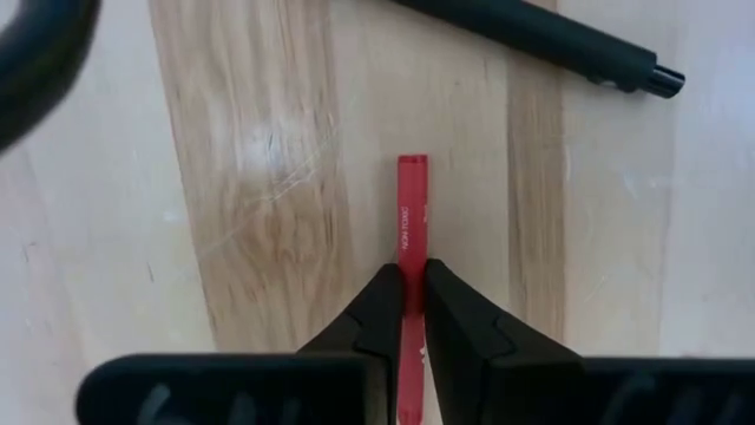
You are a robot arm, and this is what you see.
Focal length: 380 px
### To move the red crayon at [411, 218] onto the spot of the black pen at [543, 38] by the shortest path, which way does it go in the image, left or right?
right

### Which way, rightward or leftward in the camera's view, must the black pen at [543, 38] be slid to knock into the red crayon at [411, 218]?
leftward

